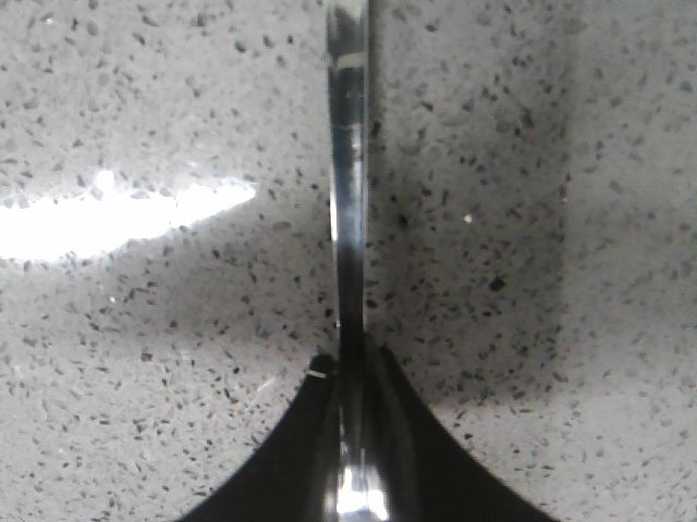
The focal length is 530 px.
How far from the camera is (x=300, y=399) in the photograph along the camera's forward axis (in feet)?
0.303

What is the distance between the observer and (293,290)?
12.2cm

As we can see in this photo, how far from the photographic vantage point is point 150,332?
12.3cm

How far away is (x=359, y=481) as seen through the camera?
0.124 meters

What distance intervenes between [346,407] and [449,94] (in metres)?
0.065

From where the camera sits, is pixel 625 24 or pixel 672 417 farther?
pixel 672 417

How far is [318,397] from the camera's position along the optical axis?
93mm

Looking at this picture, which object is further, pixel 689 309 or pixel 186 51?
pixel 689 309

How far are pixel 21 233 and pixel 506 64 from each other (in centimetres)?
10.7

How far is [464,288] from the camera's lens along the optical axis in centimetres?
12.4

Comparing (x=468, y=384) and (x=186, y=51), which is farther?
(x=468, y=384)

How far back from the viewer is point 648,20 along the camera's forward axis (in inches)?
4.23

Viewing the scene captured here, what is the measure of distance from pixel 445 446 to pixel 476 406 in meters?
0.060

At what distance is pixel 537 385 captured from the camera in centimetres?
13.3

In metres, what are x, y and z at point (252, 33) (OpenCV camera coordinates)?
(-0.018, -0.042, 0.104)

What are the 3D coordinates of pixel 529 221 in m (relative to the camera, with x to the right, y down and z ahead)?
(0.041, -0.006, 0.119)

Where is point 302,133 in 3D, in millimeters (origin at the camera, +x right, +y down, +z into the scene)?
(-9, -24, 111)

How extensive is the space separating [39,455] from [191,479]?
1.45 inches

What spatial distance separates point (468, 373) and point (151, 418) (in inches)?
3.05

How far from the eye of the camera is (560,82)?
110 mm

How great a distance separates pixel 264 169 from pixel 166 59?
2.8 cm
